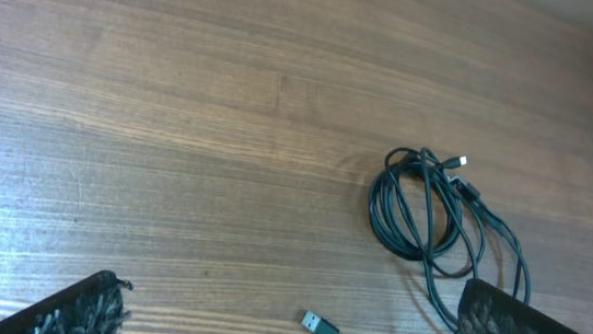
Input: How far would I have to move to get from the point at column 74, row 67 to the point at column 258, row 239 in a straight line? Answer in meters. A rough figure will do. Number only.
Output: 0.20
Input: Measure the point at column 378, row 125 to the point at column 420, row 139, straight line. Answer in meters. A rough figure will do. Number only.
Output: 0.05
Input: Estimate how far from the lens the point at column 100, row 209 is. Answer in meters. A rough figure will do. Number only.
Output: 0.25
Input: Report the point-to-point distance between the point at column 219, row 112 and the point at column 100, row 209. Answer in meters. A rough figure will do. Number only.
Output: 0.12
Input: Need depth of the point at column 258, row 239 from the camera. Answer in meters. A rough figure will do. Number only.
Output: 0.28
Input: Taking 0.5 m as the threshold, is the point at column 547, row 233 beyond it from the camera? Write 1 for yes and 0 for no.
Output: 0
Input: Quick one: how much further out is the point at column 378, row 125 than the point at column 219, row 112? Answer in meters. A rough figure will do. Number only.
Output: 0.06
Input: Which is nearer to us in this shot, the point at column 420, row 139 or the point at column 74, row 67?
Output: point at column 74, row 67
